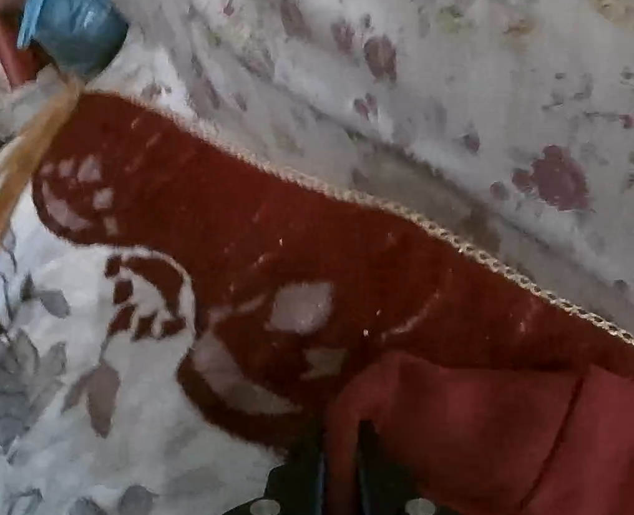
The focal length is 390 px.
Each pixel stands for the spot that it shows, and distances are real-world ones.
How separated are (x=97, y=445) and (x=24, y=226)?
21.8cm

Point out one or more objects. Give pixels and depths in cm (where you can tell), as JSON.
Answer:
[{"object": "floral quilt", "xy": [558, 60], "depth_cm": 10.6}, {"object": "blue bag", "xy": [72, 22]}]

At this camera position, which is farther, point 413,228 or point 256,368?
point 413,228

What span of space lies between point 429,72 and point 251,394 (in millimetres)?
158

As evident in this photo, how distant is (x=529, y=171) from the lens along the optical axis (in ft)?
0.440

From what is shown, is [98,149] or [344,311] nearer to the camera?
[344,311]

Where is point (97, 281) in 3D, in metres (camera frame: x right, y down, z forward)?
(-0.177, 0.012, 0.273)

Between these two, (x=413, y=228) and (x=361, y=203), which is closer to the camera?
(x=413, y=228)

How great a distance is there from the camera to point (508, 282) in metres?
0.160

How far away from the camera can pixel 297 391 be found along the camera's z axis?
0.147m

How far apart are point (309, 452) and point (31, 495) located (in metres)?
0.219

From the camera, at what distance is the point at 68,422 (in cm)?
19.4

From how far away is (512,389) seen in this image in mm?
111

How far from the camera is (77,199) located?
0.276 metres

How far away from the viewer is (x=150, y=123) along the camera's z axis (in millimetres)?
301

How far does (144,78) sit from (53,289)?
232mm

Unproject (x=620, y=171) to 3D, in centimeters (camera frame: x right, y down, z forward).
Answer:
(10.6, -3.7, 10.3)

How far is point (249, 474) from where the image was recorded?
12.7 cm
